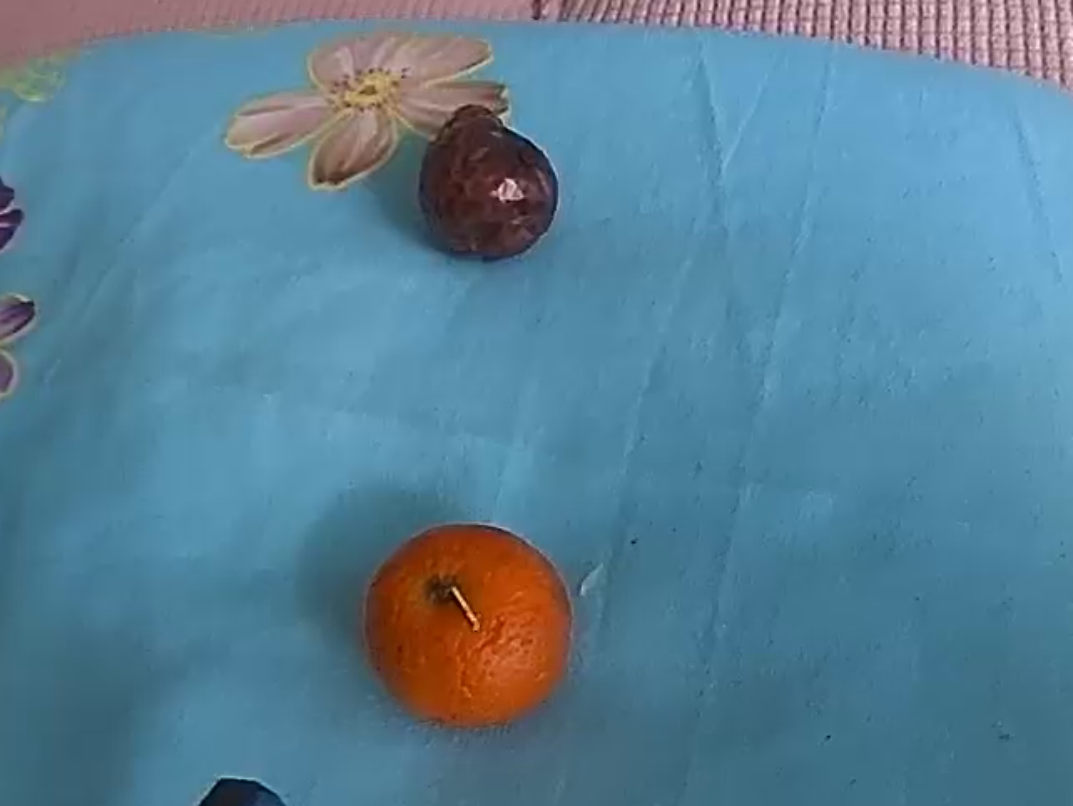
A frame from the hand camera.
In the real world, how wide is the orange at <468, 617>?
a) 0.056 m
b) 0.036 m
b
Now determine: the dark brown wrinkled fruit at <487, 188> or the orange at <468, 617>, which is farther from the camera?
a) the dark brown wrinkled fruit
b) the orange
a
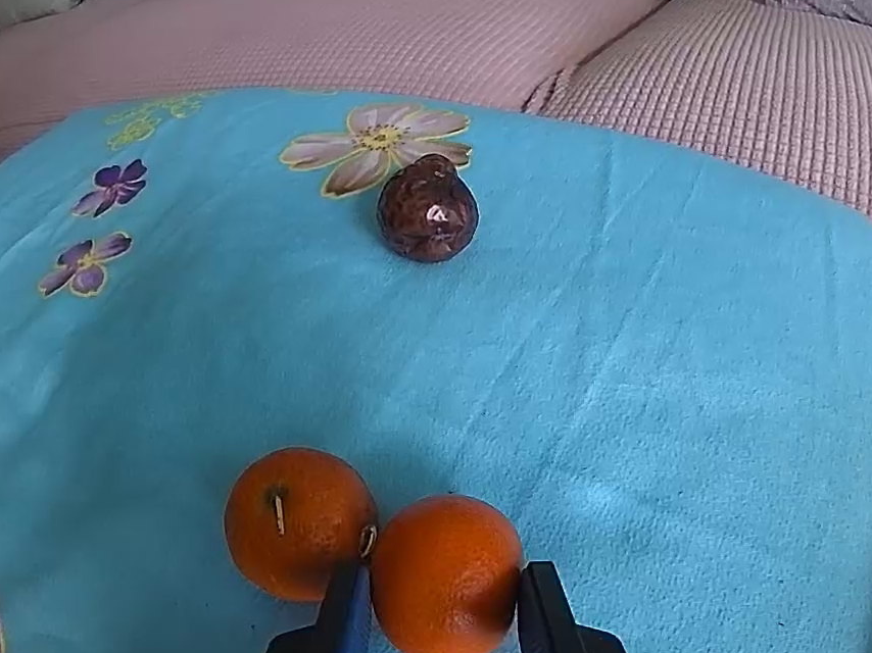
In the real world, how wide is the dark wrinkled date at <426, 208>?
a) 0.072 m
b) 0.016 m
c) 0.034 m
d) 0.007 m
c
Now determine: the blue floral cloth at <788, 448> or the dark wrinkled date at <426, 208>, which is farther from the camera?
a) the dark wrinkled date
b) the blue floral cloth
a
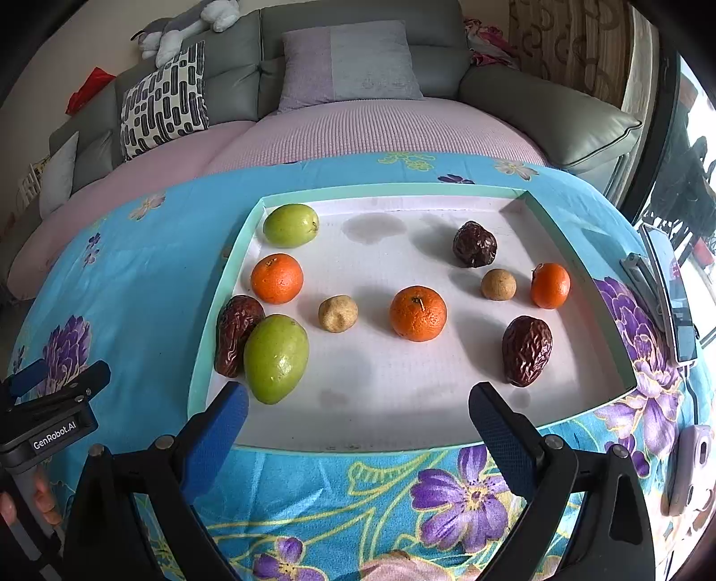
In the real world, how wide is the smooth green fruit at <277, 347>?
a) 0.053 m
b) 0.038 m
c) 0.074 m
b
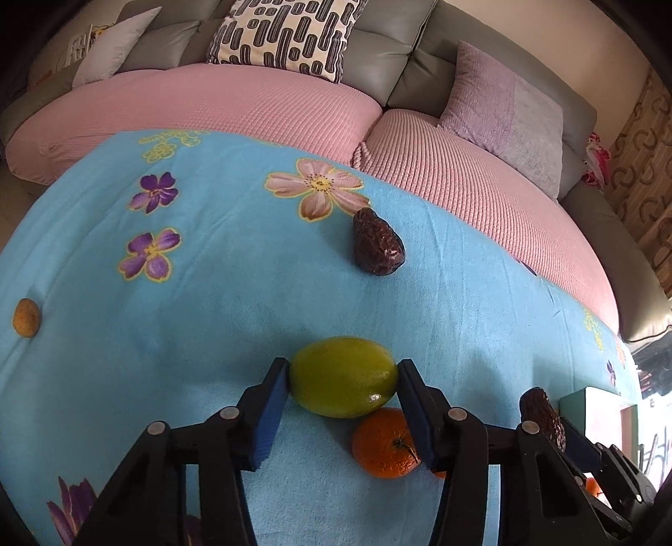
In the real world, how wide is the small brown fruit at <379, 247>?
a) 0.106 m
b) 0.031 m
c) 0.194 m
d) 0.057 m
b
